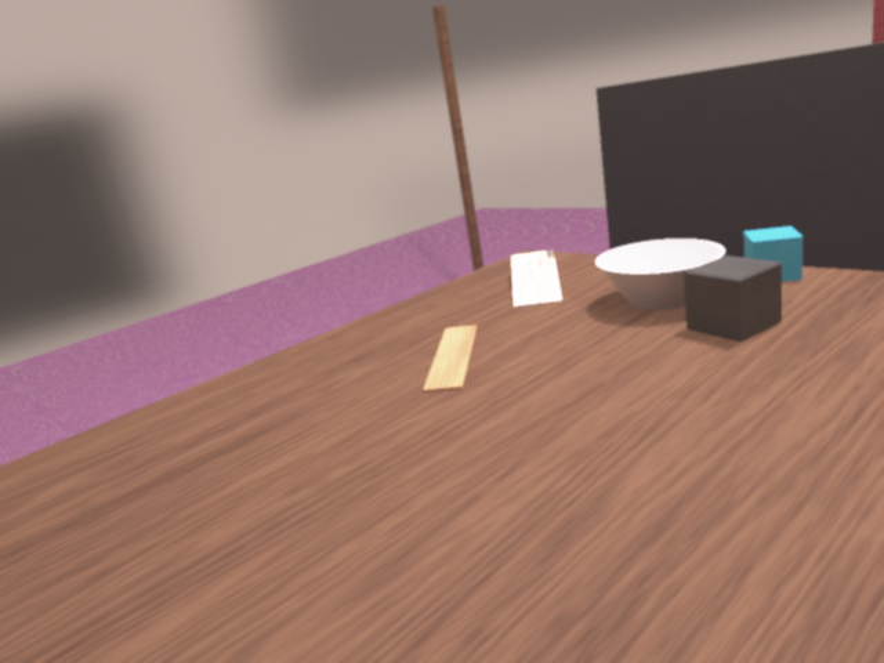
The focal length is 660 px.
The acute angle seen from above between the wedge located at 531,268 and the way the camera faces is 9 degrees.
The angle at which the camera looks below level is 19 degrees.
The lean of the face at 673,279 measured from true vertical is 32 degrees.
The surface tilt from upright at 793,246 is 0 degrees.
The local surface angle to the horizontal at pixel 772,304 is 90 degrees.
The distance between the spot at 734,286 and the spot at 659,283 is 7.9 cm.
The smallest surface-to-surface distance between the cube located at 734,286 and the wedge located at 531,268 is 14.9 cm.
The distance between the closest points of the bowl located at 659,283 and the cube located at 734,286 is 1.1 cm.
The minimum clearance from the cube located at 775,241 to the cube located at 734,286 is 7.4 cm.
